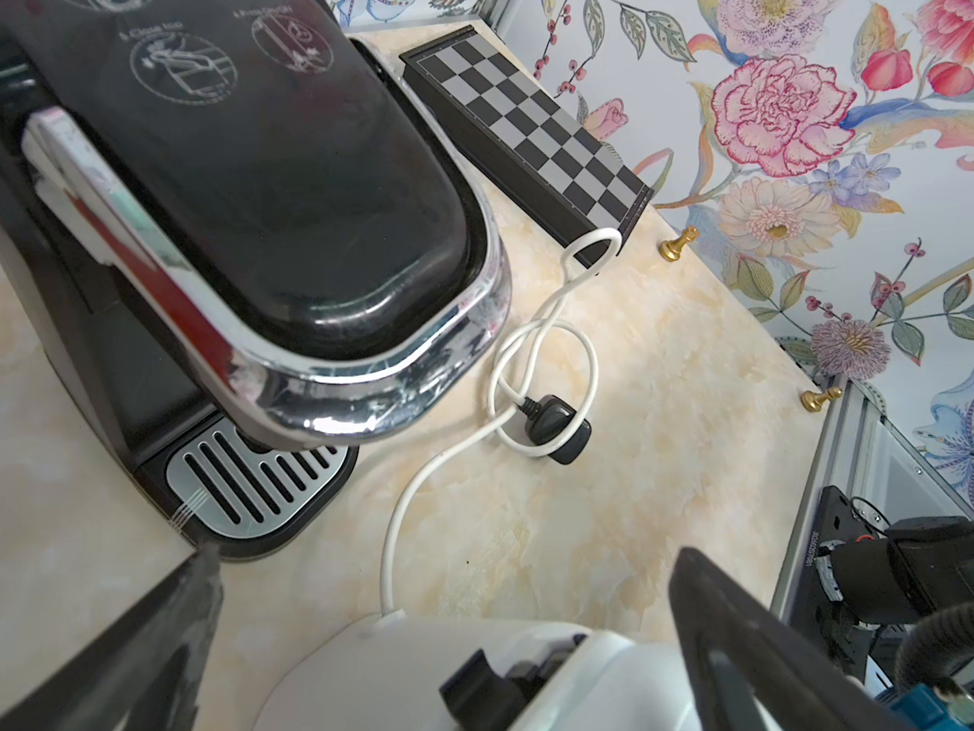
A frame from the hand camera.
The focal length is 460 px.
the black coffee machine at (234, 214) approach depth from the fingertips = 0.037 meters.
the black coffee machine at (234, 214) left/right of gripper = Left.
